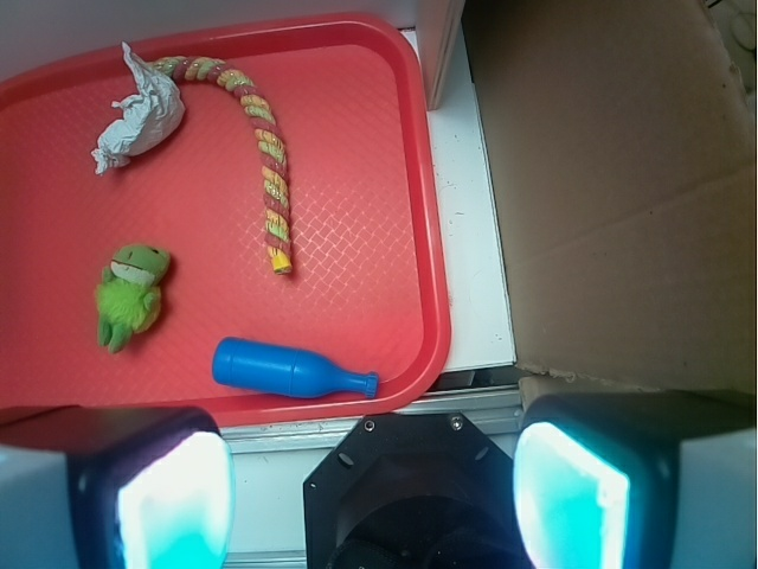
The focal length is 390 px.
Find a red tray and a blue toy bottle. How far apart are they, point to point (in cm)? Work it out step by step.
Red tray: pixel (368, 142), depth ≈ 29.6 cm
Blue toy bottle: pixel (290, 371), depth ≈ 26.0 cm
Offset in the image plane ≈ 17.4 cm
Depth offset = 29.6 - 26.0 = 3.6 cm
Straight-line distance = √(offset in the image plane² + depth offset²) = √(17.4² + 3.6²) = 17.8 cm
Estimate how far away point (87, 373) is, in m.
0.287
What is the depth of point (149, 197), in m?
0.297
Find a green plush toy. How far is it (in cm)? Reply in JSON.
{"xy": [132, 295], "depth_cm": 26.0}
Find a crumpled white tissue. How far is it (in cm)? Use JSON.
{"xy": [140, 119], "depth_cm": 26.9}
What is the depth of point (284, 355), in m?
0.264
